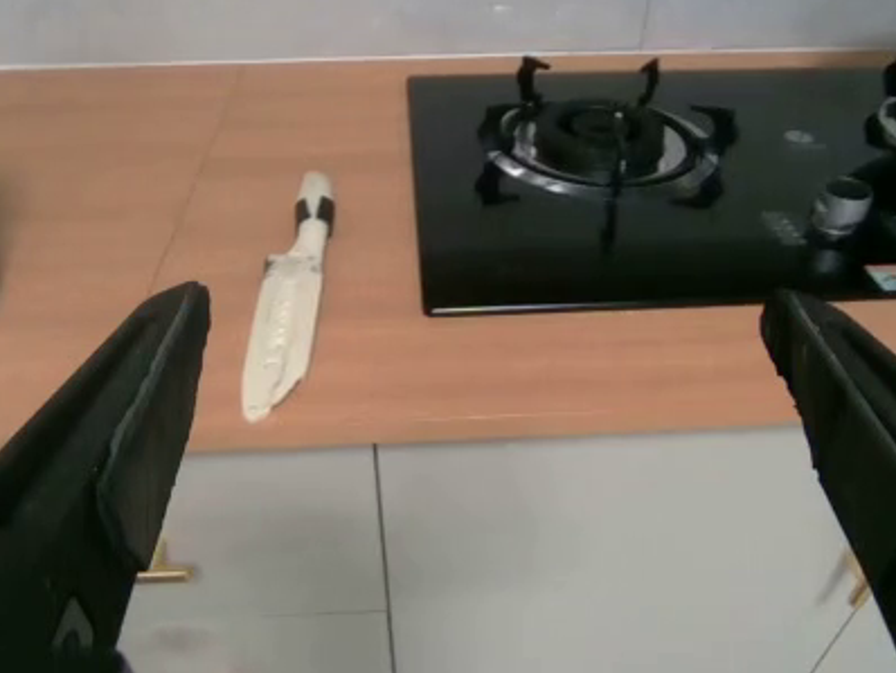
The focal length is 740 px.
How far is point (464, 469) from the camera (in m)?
0.482
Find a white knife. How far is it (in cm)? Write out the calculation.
Position in the image: (289, 304)
Edges: (260, 292), (317, 303)
Size in the image = sqrt((317 - 260)^2 + (303 - 292)^2) = 58 px
Actual size ≈ 4.0 cm
Depth = focal length * actual size / size in the image = 740 * 4.0 / 58 = 51.0 cm
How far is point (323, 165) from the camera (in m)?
0.657
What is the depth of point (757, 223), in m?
0.580
